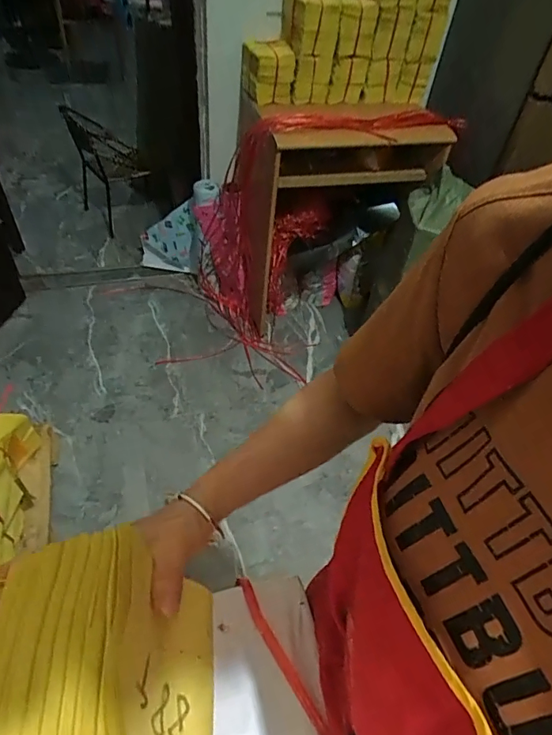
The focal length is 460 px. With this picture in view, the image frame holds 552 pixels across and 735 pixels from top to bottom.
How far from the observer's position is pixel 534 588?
0.182m

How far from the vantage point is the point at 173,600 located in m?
0.288

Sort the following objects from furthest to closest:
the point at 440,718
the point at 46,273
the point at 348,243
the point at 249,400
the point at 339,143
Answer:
the point at 46,273 > the point at 348,243 > the point at 249,400 > the point at 339,143 > the point at 440,718

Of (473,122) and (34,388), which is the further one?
(34,388)

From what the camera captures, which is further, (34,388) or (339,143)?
(34,388)

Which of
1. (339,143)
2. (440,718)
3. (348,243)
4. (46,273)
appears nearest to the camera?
(440,718)

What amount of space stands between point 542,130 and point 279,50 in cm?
89.0

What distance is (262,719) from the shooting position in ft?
1.296

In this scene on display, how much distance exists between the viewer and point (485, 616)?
0.196 meters

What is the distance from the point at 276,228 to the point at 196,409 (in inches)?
28.54

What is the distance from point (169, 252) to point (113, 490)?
1207 mm

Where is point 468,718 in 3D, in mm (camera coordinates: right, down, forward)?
(78, 143, 188)

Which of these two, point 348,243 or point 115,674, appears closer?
point 115,674

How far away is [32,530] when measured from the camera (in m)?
1.253

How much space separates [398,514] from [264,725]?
0.939ft

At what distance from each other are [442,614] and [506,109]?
176.6cm

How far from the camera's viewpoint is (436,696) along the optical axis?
0.666ft

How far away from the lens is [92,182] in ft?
7.599

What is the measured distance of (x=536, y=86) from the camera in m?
1.406

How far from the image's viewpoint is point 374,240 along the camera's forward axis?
1.991 meters

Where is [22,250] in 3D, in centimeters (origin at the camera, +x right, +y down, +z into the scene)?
(-114.6, -53.1, 209.4)

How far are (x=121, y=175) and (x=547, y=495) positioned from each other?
2.554 meters

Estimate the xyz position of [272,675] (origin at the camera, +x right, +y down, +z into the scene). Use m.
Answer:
(-0.003, 0.278, 0.417)
